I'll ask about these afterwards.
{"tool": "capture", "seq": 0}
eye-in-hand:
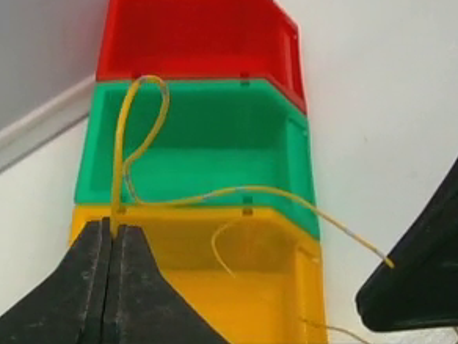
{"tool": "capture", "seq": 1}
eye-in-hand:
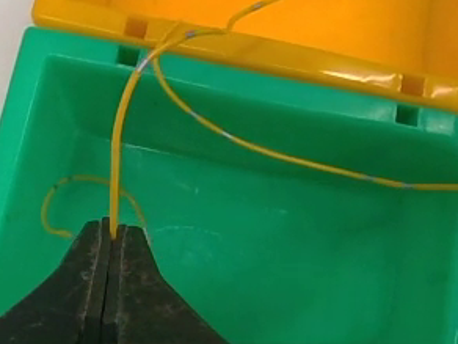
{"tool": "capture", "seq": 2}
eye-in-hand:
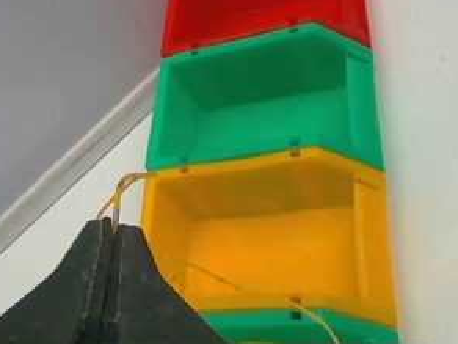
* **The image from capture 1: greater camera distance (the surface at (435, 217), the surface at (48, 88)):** the surface at (435, 217)
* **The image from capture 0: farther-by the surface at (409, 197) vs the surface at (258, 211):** 4.1 inches
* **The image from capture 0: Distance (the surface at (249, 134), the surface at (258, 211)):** 4.8 inches
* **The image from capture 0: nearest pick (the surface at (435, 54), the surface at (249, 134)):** the surface at (249, 134)
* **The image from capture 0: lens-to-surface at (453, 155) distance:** 22.1 inches
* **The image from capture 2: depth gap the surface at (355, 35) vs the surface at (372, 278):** 4.1 inches
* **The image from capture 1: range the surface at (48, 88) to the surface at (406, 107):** 4.5 inches
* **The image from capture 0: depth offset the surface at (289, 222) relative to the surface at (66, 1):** -3.3 inches
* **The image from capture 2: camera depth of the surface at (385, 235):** 17.9 inches
